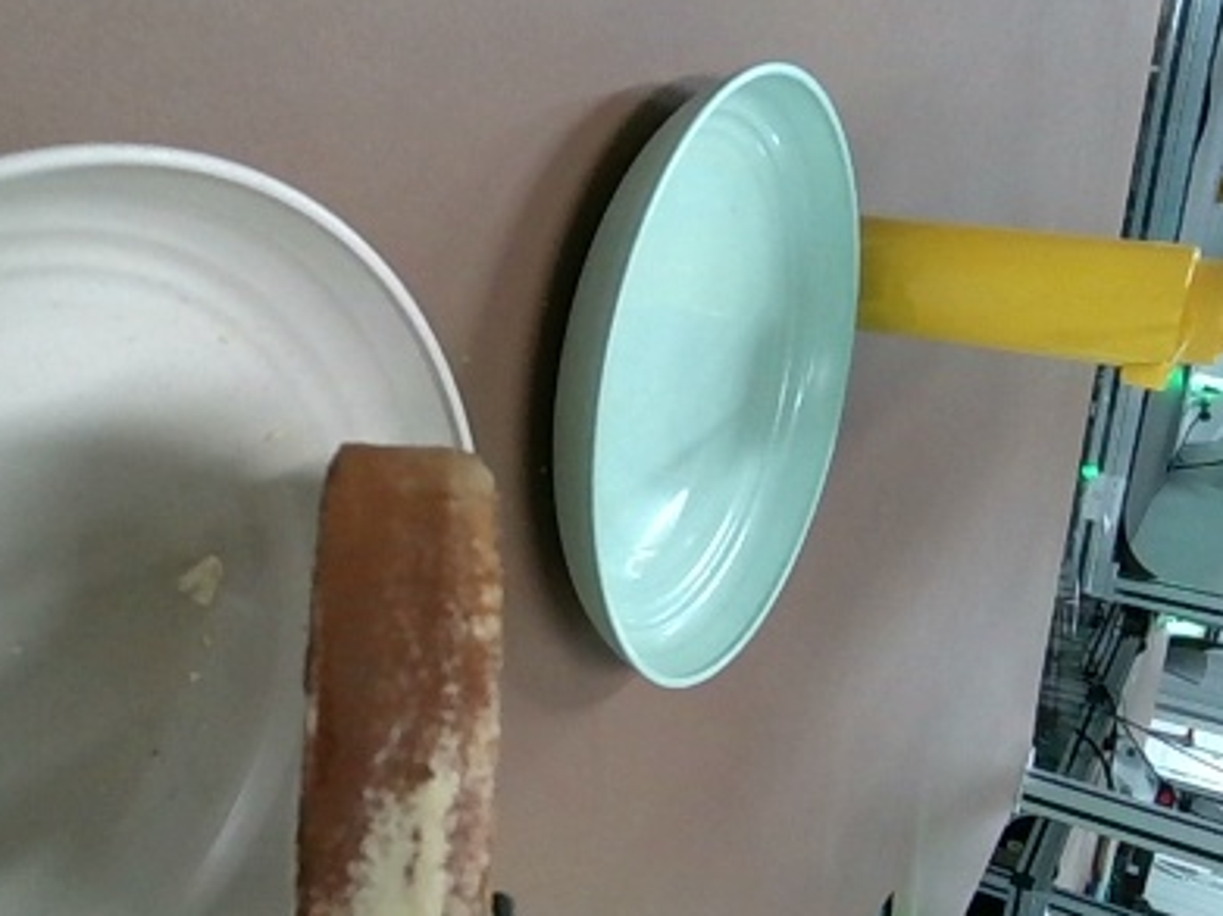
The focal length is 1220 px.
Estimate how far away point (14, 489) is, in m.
0.193
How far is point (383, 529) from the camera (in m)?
0.120
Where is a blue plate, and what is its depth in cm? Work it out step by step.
Location: (711, 320)
Endpoints: (652, 680), (754, 69)
Size in pixels = sqrt((754 - 652)**2 + (680 - 69)**2) = 619 px
Physical size ~ 19.0 cm
Depth = focal length * physical size / size in pixels = 1220 * 19.0 / 619 = 37.4 cm
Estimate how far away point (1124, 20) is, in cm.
97.5
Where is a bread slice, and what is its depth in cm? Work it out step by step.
Location: (405, 583)
Endpoints: (298, 838), (488, 848)
Size in pixels = sqrt((488 - 298)**2 + (848 - 838)**2) = 190 px
Physical size ~ 1.7 cm
Depth = focal length * physical size / size in pixels = 1220 * 1.7 / 190 = 10.9 cm
